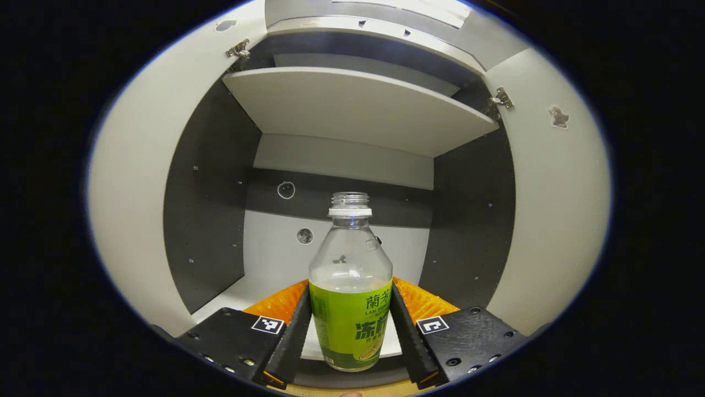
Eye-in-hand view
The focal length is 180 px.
> Is the open grey-and-white cabinet at 352,110 in front of the bottle at 351,309, as seen from the camera? (Y/N)
N
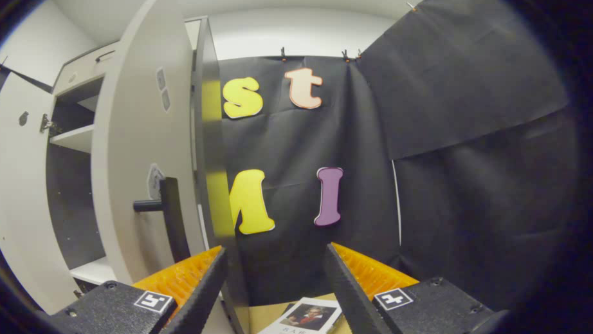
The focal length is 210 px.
> Is point 337,254 in front of point 392,176, as seen from the camera? (Y/N)
Y
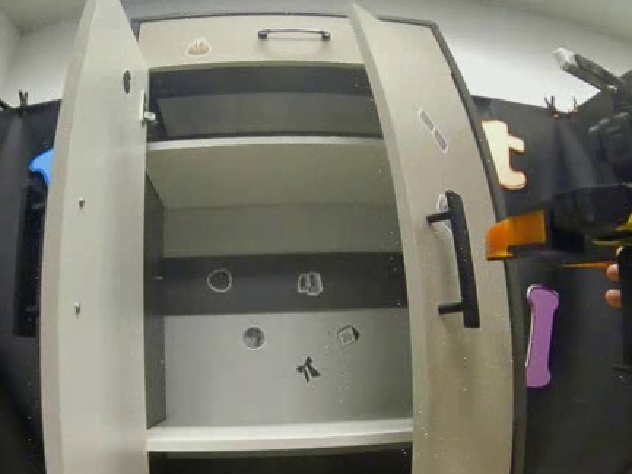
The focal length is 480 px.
> Is point 89,131 in front of the black handle at 463,257, as seen from the camera? (Y/N)
Y
